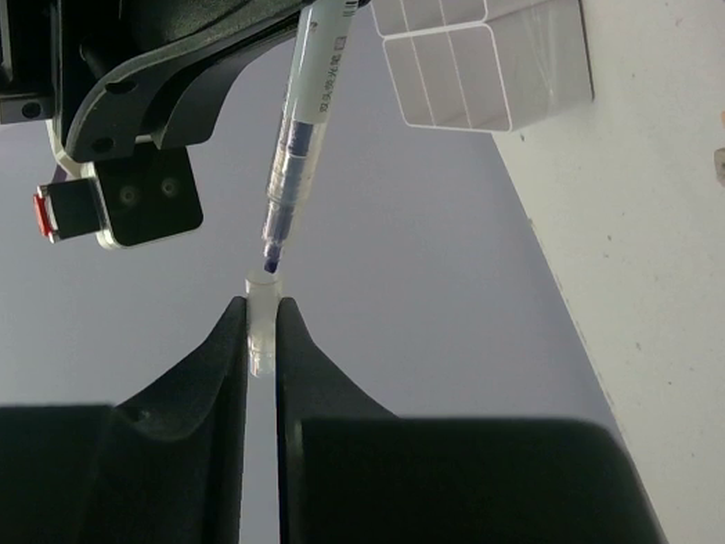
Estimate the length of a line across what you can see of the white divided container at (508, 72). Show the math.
Real span ≈ 9.7 cm
Opposite edges: (481, 22), (506, 131)
Span in pixels = sqrt((506 - 481)^2 + (131 - 22)^2) = 112 px
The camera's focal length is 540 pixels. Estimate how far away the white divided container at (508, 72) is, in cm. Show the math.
Distance = focal length * real span / span in pixels = 540 * 9.7 / 112 = 46.8 cm
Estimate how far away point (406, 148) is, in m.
0.83
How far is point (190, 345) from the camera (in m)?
0.82
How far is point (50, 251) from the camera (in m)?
0.93
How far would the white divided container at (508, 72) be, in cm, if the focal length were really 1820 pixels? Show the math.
Distance = focal length * real span / span in pixels = 1820 * 9.7 / 112 = 157.6 cm
